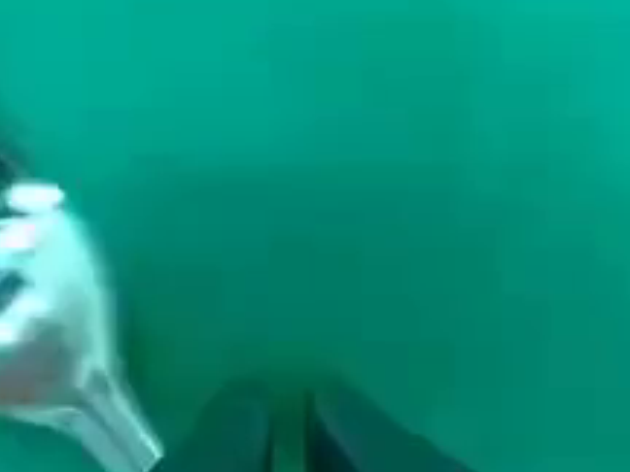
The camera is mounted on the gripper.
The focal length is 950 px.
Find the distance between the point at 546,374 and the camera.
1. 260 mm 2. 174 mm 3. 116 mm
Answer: 3. 116 mm
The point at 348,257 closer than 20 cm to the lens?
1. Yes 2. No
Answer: 1. Yes
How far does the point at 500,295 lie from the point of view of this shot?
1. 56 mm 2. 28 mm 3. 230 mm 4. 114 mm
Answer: 4. 114 mm
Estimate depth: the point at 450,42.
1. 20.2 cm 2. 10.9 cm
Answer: 2. 10.9 cm
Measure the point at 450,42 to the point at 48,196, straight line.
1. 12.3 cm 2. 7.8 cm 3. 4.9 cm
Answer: 3. 4.9 cm
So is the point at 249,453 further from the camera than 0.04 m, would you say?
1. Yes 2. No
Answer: 1. Yes
